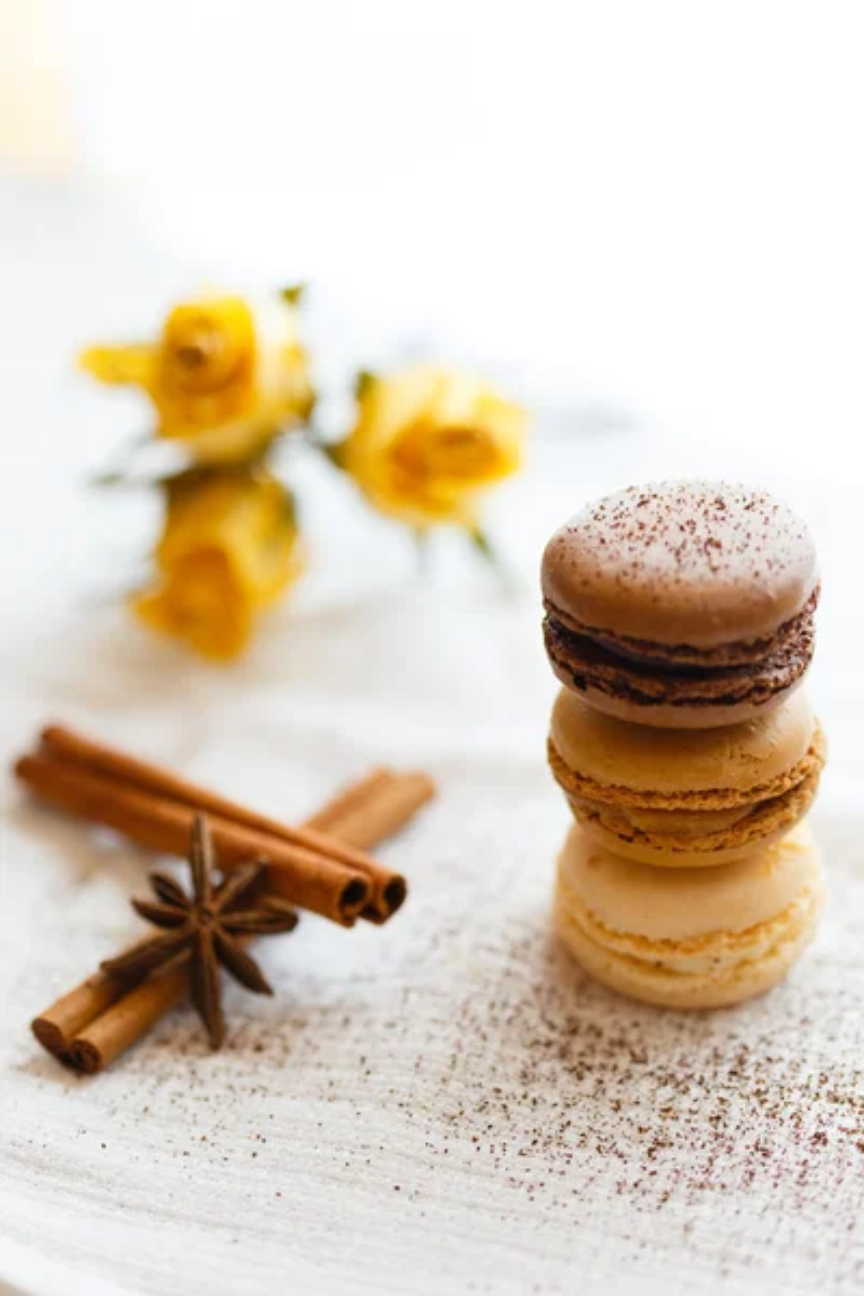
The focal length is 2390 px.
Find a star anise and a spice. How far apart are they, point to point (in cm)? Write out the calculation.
Star anise: at (206, 929), depth: about 37.1 cm
Spice: at (145, 1003), depth: about 36.6 cm
Offset in the image plane: about 1.4 cm
Depth offset = 37.1 - 36.6 = 0.5 cm
Distance = sqrt(offset in the image plane^2 + depth offset^2) = sqrt(1.4^2 + 0.5^2) = 1.5 cm
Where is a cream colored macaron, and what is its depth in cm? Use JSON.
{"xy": [685, 780], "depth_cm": 34.1}
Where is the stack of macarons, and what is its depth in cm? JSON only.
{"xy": [685, 741], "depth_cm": 34.2}
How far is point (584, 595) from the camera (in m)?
0.328
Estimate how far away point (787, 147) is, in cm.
49.4
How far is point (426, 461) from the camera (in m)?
0.444
